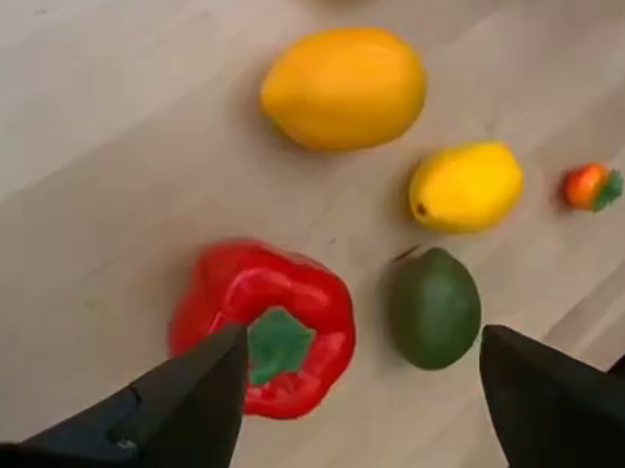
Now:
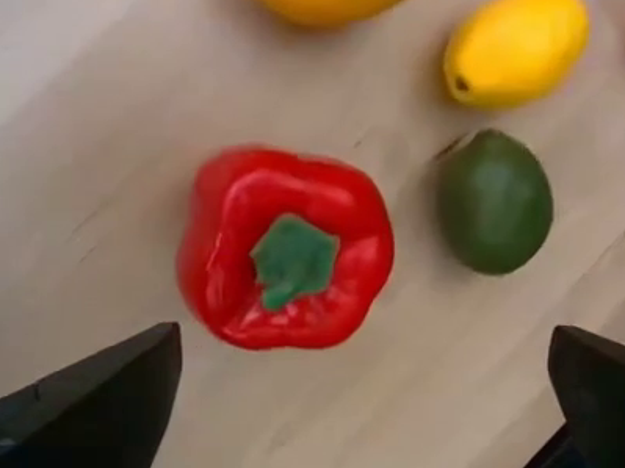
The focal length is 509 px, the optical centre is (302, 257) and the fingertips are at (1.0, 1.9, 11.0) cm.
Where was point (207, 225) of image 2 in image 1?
[208, 305]
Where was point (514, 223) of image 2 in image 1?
[450, 329]
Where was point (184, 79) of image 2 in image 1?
[199, 175]
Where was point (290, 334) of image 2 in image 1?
[262, 403]
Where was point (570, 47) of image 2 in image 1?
[506, 199]
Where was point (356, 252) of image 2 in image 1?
[325, 344]
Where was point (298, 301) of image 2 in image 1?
[273, 377]
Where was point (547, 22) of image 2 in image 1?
[491, 178]
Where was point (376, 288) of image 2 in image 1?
[337, 374]
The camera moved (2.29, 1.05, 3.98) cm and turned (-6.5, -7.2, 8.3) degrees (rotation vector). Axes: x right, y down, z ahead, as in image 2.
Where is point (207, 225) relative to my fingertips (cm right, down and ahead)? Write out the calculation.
In image 1: (208, 305)
Lens distortion: small
Corrected for the turn = (208, 305) rotated by (6.5, 7.2, -8.3) degrees = (277, 255)
Disparity in x = 277 - 207 = 70 px
Pixels from centre = 277 - 302 = -25 px
Depth = (focal length × move right - pixels from centre × move ahead) / disparity = (509 × 2.29 - (-25) × 3.98) / 70 = (1165.61 - (-99.5)) / 70 = 1265.11 / 70 = 18.1 cm
Right of the camera = (x - centre x) × depth / focal length = (207 - 302) × 18.1 / 509 = -3.4 cm
Down from the camera = (y - centre y) × depth / focal length = (225 - 257) × 18.1 / 509 = -1.1 cm
From the fingertips = (right, down, depth) - fingertips = (-3.4, -1.1, 18.1) - (1.0, 1.9, 11.0) = (-4.4, -3.0, 7.1) cm
If I closed now, would that point be between the fingertips? no
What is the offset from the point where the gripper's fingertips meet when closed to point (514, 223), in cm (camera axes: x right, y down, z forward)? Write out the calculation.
In image 1: (450, 329)
Lens distortion: small, but the parallax is too slight for a reliable depth
Depth by eye ≈ 24.4 cm
Right of the camera = (x - centre x) × depth / focal length = (514 - 302) × 24.4 / 509 = 10.2 cm
Down from the camera = (y - centre y) × depth / focal length = (223 - 257) × 24.4 / 509 = -1.6 cm
From the fingertips = (right, down, depth) - fingertips = (10.2, -1.6, 24.4) - (1.0, 1.9, 11.0) = (9.2, -3.5, 13.4) cm
If I closed now, would that point be between the fingertips? no
